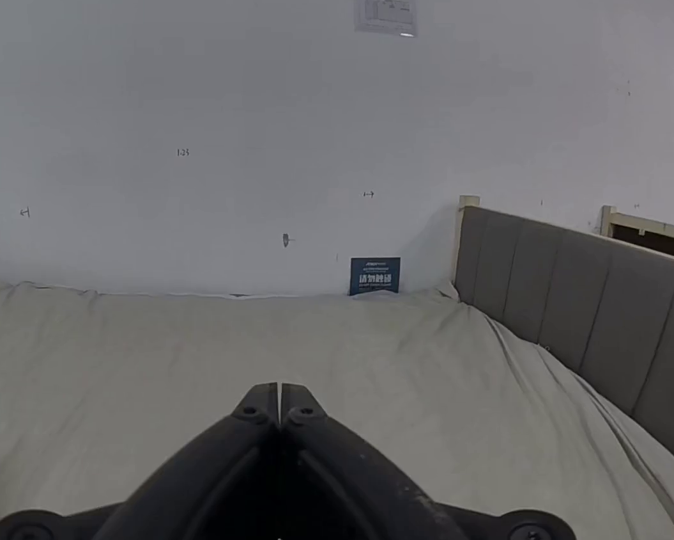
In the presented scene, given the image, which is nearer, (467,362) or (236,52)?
(467,362)

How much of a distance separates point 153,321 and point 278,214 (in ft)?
1.707

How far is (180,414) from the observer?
54.2 cm

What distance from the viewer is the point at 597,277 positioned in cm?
58.6

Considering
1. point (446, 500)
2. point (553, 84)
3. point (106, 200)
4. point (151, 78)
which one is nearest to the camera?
point (446, 500)

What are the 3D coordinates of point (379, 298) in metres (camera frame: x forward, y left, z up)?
(1.162, -0.136, -0.092)

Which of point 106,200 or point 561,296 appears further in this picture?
point 106,200

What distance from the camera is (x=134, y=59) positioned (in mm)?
920

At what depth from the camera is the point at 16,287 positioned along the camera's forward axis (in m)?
0.914

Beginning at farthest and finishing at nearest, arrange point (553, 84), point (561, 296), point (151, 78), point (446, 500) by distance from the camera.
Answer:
point (553, 84)
point (151, 78)
point (561, 296)
point (446, 500)

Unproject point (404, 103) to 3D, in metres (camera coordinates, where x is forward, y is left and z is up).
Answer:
(1.124, -0.241, 0.548)

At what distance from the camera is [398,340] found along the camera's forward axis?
0.865 metres

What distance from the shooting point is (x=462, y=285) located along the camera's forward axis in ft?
3.755

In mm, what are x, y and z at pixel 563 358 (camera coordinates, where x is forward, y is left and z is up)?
(662, -477, -193)

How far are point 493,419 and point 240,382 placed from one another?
463 mm

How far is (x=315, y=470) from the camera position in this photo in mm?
73

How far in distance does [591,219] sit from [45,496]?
193.7cm

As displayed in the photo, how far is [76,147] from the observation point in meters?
0.960

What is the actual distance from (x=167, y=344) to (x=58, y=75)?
3.356 ft

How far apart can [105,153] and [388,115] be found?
0.963 meters

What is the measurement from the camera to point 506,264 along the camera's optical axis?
906mm

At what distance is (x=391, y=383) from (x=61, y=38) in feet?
4.860

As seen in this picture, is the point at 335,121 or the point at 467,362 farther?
the point at 335,121
